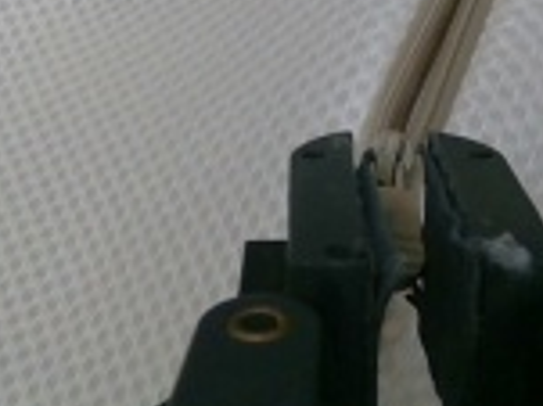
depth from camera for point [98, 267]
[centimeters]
16.5 cm
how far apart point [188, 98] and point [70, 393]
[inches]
2.6 in
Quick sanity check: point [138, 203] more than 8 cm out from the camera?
Yes
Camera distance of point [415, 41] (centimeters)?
17.5 cm
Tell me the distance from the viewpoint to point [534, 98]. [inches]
6.5 in
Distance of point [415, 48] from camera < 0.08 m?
No
